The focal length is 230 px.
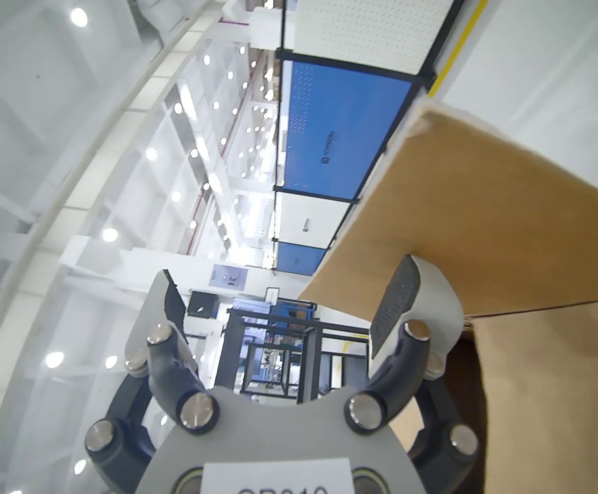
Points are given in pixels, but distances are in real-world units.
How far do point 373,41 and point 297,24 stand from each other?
0.539 metres

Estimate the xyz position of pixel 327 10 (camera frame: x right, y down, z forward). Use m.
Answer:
(0.245, -1.561, 1.331)

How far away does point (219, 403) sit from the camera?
0.060 meters

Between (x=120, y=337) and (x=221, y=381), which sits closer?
(x=221, y=381)

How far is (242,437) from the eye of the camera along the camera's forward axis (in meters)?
0.053

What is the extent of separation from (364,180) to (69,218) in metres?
3.864

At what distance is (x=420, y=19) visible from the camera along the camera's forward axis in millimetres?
1279

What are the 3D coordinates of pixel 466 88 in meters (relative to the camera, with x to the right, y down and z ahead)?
(1.024, -0.941, 1.195)

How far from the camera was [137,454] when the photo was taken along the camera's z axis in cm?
6.3

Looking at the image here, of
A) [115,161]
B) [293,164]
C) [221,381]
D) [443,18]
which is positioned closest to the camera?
[221,381]

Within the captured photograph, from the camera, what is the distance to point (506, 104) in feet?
3.040

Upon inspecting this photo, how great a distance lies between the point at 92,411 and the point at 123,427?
17.110ft

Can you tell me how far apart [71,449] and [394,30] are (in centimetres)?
612.5

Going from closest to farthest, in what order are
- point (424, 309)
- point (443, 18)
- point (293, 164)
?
point (424, 309) < point (443, 18) < point (293, 164)

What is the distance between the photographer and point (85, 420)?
3287mm

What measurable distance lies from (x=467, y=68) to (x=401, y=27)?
536mm

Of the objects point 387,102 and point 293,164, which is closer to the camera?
point 387,102

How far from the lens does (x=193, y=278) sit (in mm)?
3447

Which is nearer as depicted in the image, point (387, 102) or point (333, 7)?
point (333, 7)

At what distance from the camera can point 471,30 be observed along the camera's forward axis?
3.748 ft

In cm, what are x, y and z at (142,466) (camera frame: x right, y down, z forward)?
(-4.2, 6.1, 6.0)

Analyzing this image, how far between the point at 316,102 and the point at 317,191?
42.15 inches

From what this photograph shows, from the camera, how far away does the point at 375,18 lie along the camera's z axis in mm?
1324
